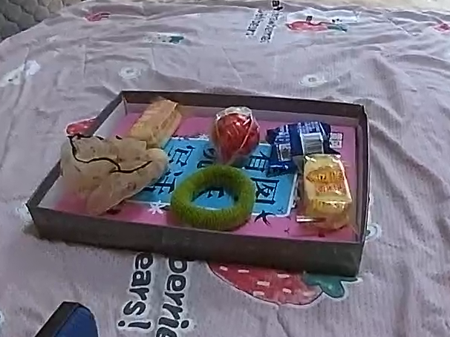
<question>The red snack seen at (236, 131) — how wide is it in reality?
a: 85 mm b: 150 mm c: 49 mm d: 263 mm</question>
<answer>c</answer>
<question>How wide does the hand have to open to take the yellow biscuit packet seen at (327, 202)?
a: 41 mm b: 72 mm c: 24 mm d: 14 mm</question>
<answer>a</answer>
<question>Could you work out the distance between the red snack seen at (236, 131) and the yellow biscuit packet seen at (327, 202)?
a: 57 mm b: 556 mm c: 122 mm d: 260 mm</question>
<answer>c</answer>
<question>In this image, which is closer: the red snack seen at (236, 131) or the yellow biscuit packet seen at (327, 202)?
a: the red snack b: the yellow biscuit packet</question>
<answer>b</answer>
